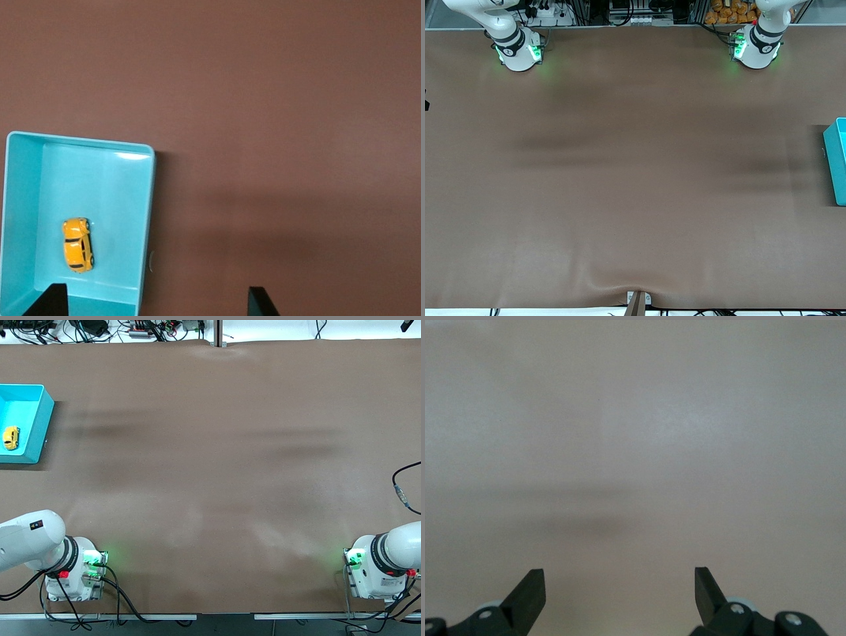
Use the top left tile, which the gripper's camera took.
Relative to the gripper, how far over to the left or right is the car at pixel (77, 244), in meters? It comes to 0.178 m left.
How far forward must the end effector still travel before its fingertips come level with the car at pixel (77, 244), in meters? 0.400 m along the approach axis.
